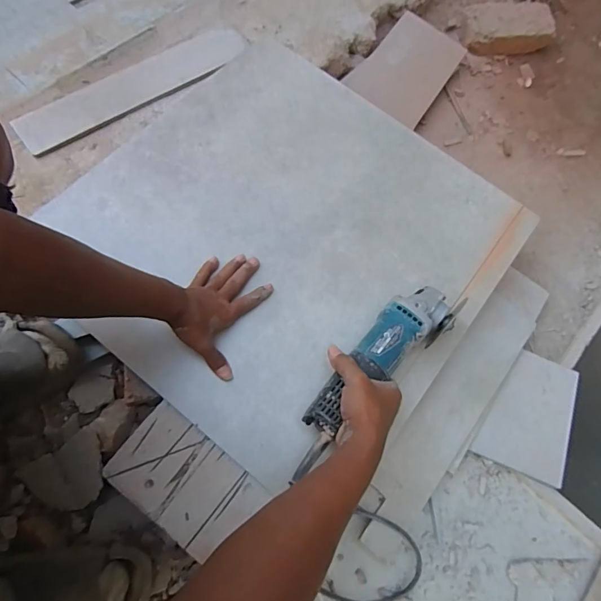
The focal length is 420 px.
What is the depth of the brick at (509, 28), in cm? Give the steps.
Edges: (462, 28), (556, 28)
Actual size: about 21.1 cm
Apparent size = 556 - 462 = 94 px
Depth = focal length * actual size / apparent size = 420 * 21.1 / 94 = 94.3 cm
